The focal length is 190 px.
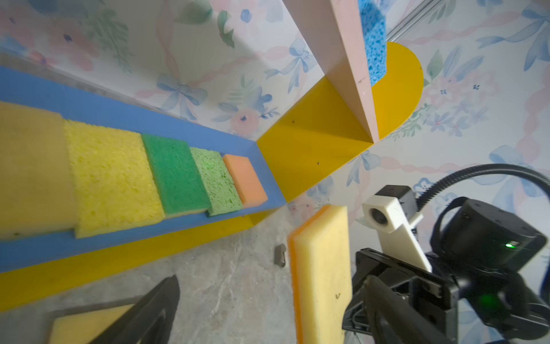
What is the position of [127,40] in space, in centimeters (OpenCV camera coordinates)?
(-31.7, -28.3, 42.7)

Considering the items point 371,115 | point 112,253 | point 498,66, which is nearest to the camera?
point 371,115

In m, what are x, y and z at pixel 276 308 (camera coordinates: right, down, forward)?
(0.014, 0.315, 0.494)

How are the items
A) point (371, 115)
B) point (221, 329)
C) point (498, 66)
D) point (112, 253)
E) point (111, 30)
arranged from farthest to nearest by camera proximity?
point (498, 66) → point (111, 30) → point (221, 329) → point (112, 253) → point (371, 115)

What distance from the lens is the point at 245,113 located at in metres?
0.754

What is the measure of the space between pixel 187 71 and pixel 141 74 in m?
0.111

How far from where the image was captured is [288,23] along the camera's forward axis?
1.802 feet

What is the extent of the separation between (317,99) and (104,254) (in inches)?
19.95

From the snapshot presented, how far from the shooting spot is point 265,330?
43.7 cm

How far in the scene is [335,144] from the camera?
1.512 ft

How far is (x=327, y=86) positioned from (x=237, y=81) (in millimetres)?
304

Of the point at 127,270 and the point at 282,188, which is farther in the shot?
the point at 282,188

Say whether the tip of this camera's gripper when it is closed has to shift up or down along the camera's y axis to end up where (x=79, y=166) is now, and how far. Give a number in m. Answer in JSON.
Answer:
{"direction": "up", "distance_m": 0.061}

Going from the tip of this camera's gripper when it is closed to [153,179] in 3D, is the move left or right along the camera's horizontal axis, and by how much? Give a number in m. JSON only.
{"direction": "left", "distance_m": 0.148}

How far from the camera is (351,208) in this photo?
2.508 feet

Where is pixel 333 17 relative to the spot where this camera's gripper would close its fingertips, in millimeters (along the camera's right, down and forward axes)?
(35, -131, 10)

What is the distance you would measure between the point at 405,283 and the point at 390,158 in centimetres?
61.1

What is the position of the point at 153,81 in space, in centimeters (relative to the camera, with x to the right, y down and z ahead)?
(-31.5, -24.0, 51.8)

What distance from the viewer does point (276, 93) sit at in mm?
743

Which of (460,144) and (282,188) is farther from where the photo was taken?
(460,144)

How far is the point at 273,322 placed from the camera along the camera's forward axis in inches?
18.32

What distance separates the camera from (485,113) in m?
0.569

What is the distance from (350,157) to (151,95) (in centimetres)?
55.8

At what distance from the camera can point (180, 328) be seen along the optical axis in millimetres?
320

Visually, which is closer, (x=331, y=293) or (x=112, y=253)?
(x=331, y=293)

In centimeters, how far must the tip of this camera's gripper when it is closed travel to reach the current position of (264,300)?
45.3

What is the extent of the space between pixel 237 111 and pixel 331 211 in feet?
2.124
